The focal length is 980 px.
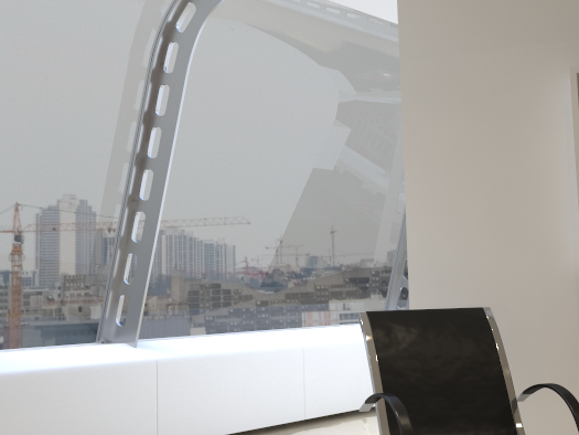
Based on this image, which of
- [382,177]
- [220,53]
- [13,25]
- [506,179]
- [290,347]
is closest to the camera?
[506,179]

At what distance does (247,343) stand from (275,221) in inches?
43.4

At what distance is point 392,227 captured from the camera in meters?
9.35

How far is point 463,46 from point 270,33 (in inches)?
110

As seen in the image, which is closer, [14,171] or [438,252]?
[438,252]

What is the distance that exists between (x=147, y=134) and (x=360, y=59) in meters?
2.29

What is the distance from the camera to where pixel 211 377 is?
701cm

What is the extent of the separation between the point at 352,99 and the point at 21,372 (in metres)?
3.87

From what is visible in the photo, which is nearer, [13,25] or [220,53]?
[13,25]

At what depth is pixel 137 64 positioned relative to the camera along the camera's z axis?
663 centimetres

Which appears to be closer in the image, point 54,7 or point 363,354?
point 54,7

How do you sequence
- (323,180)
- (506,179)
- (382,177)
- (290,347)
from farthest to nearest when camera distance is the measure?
(382,177) > (323,180) > (290,347) > (506,179)

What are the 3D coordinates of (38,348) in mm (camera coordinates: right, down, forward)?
(-1632, 845, 6483)

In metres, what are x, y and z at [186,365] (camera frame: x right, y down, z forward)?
(-0.70, 1.02, 6.84)

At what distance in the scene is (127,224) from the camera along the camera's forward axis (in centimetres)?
685

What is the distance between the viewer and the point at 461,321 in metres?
4.37

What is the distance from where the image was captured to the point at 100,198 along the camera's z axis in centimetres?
666

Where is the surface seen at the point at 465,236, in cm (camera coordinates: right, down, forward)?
(87, 9, 479)

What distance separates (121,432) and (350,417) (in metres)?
2.44

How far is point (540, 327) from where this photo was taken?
15.1 feet

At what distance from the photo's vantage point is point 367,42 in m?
8.12

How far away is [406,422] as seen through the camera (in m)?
3.63

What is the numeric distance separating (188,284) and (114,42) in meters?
1.98
